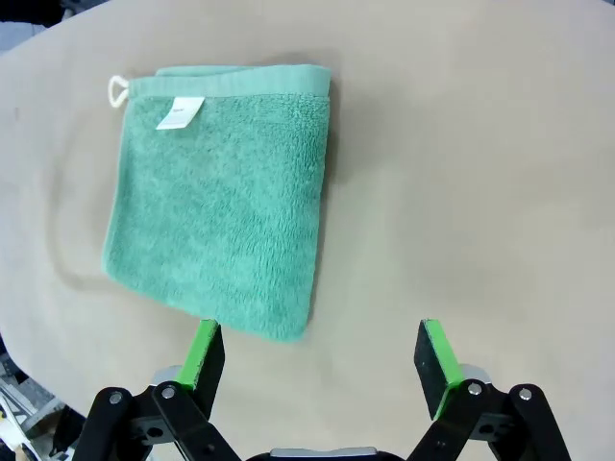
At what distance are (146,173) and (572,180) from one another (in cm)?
32.4

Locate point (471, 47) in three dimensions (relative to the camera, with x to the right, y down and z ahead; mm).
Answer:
(106, -125, 187)

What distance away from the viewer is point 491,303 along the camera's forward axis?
0.743 ft

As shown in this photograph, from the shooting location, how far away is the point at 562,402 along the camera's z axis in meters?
0.226

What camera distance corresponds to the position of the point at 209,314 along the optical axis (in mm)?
260

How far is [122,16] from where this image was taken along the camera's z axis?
249mm

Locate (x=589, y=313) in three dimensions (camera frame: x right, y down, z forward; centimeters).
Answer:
(21.8, 5.9, 20.3)

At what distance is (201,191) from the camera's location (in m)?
0.250

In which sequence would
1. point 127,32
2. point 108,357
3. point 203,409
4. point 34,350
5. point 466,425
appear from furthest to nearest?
point 34,350, point 108,357, point 127,32, point 203,409, point 466,425

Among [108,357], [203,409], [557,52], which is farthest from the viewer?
[108,357]

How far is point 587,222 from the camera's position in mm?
190

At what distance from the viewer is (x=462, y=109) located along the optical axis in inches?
7.90

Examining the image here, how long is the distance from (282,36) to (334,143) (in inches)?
3.50

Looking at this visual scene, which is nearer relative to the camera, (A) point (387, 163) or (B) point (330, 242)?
(A) point (387, 163)

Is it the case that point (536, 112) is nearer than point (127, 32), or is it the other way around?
point (536, 112)

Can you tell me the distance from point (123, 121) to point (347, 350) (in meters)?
0.272

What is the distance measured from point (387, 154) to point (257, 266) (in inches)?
4.60

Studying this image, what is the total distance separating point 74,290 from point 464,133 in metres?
0.443

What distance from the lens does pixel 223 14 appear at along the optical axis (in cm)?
22.6

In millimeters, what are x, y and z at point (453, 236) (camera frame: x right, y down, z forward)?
(98, -1, 224)

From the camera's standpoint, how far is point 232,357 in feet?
1.008

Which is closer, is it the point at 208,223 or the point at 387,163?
the point at 387,163

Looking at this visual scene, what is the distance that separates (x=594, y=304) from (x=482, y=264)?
10.7 centimetres
